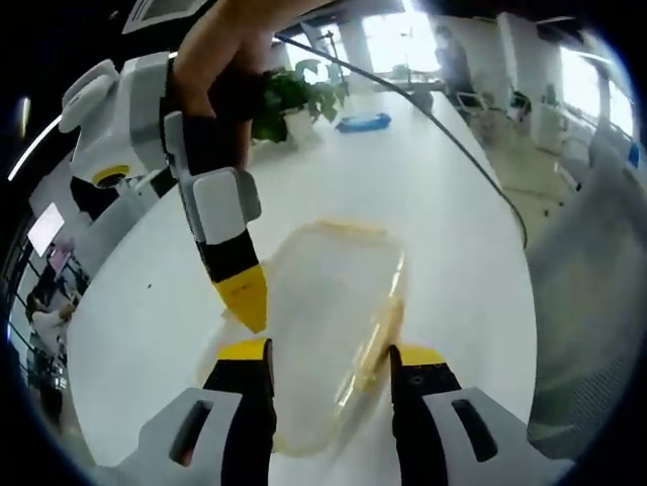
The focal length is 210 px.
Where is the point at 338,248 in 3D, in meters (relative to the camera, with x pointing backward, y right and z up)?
(-0.270, 0.011, -0.005)

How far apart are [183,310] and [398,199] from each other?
1.204ft

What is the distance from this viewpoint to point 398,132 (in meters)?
0.545

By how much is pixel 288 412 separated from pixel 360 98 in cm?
160.0

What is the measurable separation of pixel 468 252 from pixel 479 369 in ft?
0.443

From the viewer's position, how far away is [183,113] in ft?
0.211

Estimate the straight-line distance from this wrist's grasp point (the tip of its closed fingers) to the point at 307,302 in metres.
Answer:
0.103

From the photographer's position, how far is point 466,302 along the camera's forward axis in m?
0.175

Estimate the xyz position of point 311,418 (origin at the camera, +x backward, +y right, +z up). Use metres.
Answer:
(-0.136, -0.015, -0.146)

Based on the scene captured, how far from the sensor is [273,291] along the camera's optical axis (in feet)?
0.807

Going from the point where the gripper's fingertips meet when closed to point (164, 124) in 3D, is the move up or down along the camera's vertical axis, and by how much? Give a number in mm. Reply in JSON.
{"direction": "up", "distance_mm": 102}

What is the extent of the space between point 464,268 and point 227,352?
0.230m

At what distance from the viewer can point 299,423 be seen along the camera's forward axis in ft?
0.440

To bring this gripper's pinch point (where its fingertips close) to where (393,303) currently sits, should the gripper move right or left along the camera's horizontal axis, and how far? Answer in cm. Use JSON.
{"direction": "right", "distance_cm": 6.5}

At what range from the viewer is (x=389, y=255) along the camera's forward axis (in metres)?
0.243

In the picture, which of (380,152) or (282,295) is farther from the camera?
(380,152)

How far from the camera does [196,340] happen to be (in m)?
0.213

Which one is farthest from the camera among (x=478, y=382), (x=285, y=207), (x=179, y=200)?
(x=179, y=200)

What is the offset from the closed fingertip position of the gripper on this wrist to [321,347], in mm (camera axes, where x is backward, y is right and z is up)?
(-60, -5, -46)

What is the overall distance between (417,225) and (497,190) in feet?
0.609

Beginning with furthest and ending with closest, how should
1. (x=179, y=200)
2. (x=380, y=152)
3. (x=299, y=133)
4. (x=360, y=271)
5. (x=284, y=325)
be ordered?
(x=179, y=200), (x=299, y=133), (x=380, y=152), (x=360, y=271), (x=284, y=325)

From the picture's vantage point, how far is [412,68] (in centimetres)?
222.6

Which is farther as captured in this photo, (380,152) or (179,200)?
(179,200)

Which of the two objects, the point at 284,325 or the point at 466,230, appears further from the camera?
the point at 466,230

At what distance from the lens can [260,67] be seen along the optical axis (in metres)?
0.087

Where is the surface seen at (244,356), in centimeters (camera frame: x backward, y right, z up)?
(-8.4, -3.9, -5.2)

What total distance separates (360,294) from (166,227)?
58.3 cm
